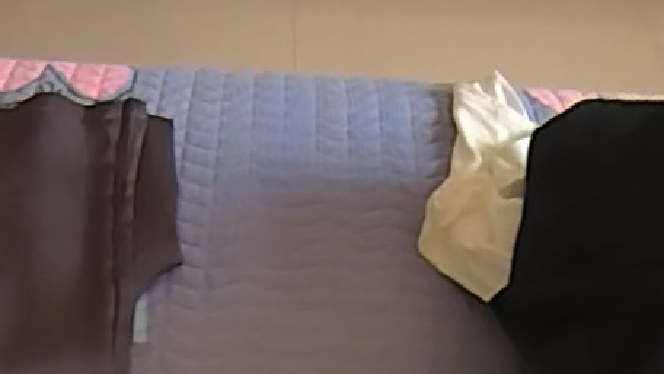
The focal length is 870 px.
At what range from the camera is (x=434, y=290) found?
29.70 inches

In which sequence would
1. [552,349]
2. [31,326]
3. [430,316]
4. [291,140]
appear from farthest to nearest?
1. [291,140]
2. [430,316]
3. [31,326]
4. [552,349]

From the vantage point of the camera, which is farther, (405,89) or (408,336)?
(405,89)

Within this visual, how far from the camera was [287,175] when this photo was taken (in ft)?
2.712

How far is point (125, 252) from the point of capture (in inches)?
28.33

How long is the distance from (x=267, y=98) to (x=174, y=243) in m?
0.211

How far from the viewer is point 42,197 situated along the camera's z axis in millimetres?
736

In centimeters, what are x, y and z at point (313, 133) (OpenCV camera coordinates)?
(-1.8, -5.3, 86.1)

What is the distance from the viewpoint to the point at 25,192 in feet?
2.414

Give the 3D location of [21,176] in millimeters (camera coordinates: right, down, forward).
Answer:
(-272, -9, 743)

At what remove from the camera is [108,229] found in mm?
728

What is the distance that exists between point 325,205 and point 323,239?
3.8cm

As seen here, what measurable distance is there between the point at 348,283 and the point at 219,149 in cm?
19.0

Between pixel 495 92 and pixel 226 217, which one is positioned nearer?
pixel 226 217

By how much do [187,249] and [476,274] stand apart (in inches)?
9.59

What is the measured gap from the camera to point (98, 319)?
66.1cm

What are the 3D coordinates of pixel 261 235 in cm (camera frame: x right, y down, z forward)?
(-6.2, 4.2, 77.0)

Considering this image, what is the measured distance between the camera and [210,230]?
2.528 ft

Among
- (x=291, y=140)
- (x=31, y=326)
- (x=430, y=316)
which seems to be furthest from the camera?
(x=291, y=140)

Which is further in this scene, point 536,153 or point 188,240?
point 188,240

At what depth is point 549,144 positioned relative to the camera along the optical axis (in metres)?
0.690

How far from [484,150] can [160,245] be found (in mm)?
315

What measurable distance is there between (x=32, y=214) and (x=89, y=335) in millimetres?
135
